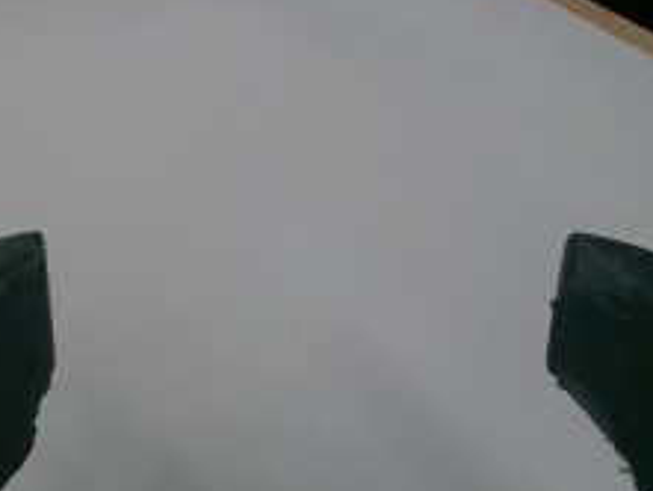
Between the surface at x=533, y=122 and the surface at x=616, y=353, the distance is 22.5 cm.
Between the surface at x=353, y=128 and the surface at x=616, y=353, the one more in the foreground is the surface at x=616, y=353.
Looking through the camera, the surface at x=125, y=229 is about 18.6 cm away.
The direct distance between the surface at x=353, y=128 and the surface at x=429, y=332 works out to 9.7 cm.
The photo places the surface at x=533, y=122 at a depth of 29.6 cm.
